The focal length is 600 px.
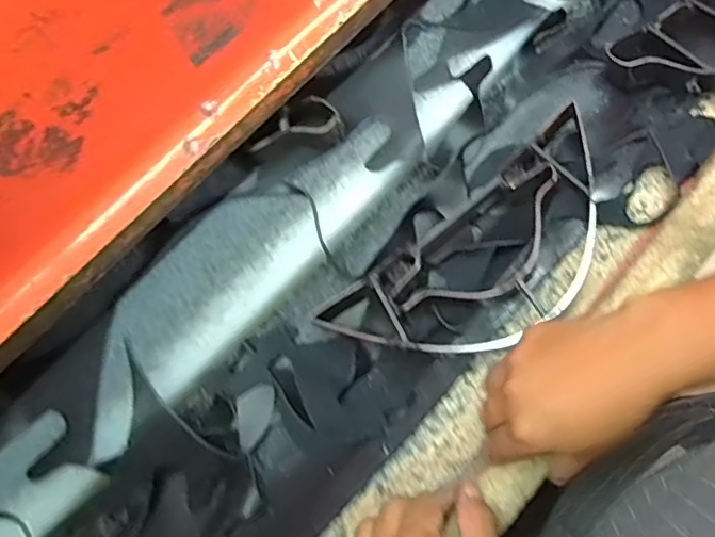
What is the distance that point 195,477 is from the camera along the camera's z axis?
1.582ft

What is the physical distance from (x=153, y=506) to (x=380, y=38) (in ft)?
1.30

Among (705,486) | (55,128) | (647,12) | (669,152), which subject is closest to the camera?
(705,486)

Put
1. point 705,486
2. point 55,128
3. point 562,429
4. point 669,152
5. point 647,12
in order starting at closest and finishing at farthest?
point 705,486, point 562,429, point 55,128, point 669,152, point 647,12

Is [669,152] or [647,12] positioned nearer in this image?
[669,152]

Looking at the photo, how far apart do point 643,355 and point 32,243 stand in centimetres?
45.3

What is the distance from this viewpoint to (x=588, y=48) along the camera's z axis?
1.602 ft

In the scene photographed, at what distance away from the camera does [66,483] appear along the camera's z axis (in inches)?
18.52

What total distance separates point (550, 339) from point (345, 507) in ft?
0.67

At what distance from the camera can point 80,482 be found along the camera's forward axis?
0.47 m

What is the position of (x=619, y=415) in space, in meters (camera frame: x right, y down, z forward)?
(0.140, 0.078, 0.305)

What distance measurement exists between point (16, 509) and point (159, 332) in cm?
14.1

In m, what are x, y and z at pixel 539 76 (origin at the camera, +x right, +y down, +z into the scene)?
(0.162, -0.171, 0.498)

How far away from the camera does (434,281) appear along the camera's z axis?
486 mm

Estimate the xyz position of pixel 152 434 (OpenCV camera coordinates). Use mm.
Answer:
(-137, 114, 472)

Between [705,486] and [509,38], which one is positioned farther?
[509,38]

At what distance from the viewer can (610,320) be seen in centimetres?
32.3

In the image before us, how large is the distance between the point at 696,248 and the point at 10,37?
0.42 meters

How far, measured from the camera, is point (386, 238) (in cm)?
49.8

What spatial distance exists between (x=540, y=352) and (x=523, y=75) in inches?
10.67

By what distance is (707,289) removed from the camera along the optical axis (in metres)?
0.30

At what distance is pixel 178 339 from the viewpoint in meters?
0.48
